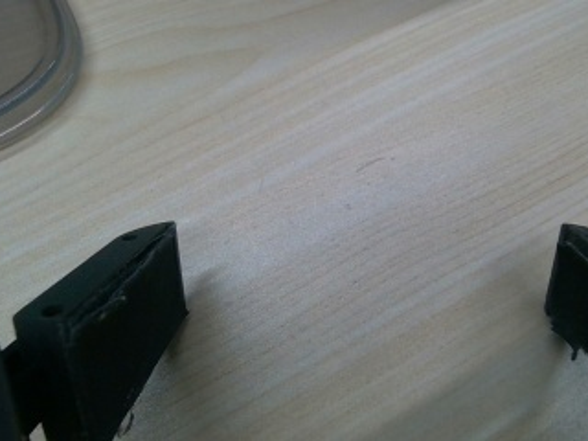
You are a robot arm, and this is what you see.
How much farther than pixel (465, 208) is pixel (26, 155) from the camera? 20 millimeters.
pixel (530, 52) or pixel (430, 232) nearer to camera Pixel (430, 232).
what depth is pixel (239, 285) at 102 millimeters.
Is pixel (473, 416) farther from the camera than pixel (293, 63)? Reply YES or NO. NO.
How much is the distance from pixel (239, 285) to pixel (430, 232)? 52 millimeters.
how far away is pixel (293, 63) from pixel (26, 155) 87 millimeters.
